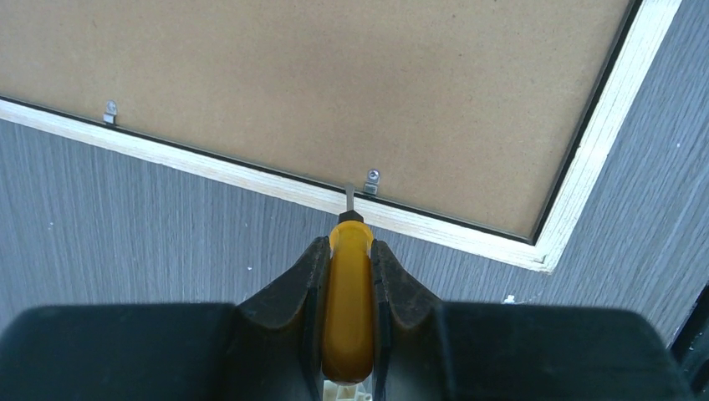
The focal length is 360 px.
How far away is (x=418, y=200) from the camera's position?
0.23m

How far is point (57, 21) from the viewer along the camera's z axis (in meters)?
0.24

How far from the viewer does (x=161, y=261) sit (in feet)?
0.97

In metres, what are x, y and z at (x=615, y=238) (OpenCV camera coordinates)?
(0.157, 0.021, 0.214)

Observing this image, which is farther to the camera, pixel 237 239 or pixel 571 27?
pixel 237 239

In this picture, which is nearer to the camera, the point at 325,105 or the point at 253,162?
the point at 325,105

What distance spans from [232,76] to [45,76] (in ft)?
0.48

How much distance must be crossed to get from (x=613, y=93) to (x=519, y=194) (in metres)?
0.07

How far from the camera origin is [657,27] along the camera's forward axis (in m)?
0.17

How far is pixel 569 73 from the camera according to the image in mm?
186

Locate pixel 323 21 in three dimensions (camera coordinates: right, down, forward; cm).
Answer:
(-1.7, -10.2, 20.2)

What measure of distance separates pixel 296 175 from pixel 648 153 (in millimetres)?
204

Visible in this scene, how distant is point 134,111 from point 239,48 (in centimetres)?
9.3

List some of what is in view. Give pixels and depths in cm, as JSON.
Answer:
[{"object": "yellow-handled screwdriver", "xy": [349, 292], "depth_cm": 8.9}, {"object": "small metal clip", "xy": [370, 180], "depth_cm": 22.8}]

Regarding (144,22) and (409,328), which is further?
(144,22)

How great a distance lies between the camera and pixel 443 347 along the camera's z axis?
0.03 meters

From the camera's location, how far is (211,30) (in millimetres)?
217

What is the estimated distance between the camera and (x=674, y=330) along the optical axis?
223mm
